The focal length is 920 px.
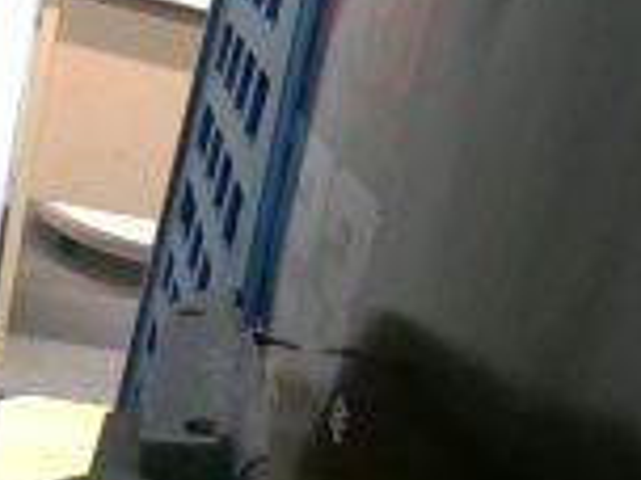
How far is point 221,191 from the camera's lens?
6.98 inches

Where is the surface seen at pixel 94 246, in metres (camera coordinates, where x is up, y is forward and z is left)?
(-0.015, 2.002, 0.505)

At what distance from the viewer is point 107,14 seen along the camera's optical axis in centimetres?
138.0

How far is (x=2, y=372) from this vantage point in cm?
151.7

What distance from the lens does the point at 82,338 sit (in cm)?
171.4

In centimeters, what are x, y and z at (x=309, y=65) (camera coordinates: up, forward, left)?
(2.6, 13.9, 0.2)

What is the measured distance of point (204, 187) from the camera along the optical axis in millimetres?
188

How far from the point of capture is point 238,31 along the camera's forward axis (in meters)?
0.18

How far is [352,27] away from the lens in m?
0.12

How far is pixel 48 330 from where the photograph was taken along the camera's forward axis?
67.16 inches

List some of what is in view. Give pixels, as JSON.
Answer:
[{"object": "grey back cover", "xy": [512, 440]}]
